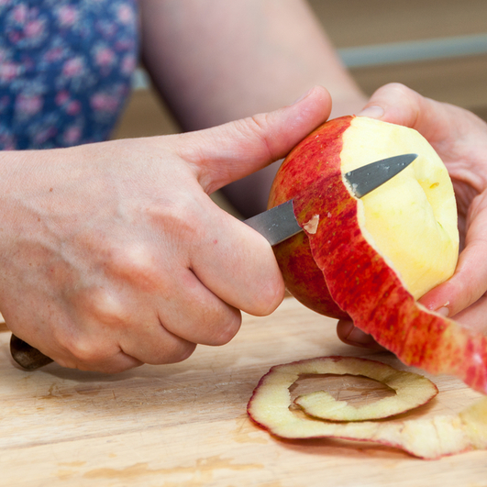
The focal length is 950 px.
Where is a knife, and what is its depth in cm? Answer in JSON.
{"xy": [266, 226], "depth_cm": 38.3}
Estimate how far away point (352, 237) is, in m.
0.361
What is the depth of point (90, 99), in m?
0.553
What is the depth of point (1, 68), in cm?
51.0
